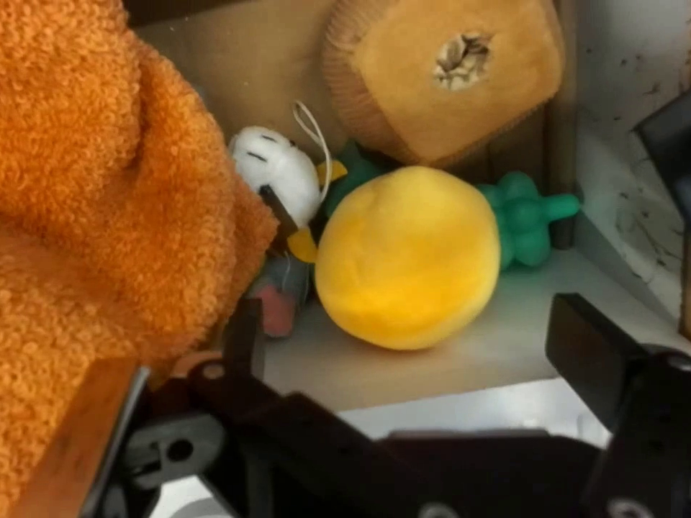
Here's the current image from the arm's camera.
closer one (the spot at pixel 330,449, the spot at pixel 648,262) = spot at pixel 330,449
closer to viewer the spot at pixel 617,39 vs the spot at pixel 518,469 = spot at pixel 518,469
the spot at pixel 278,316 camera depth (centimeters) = 20.8
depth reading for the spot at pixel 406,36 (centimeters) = 17.2
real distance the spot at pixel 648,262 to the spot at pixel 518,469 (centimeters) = 11.9
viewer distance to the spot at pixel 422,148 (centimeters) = 19.5
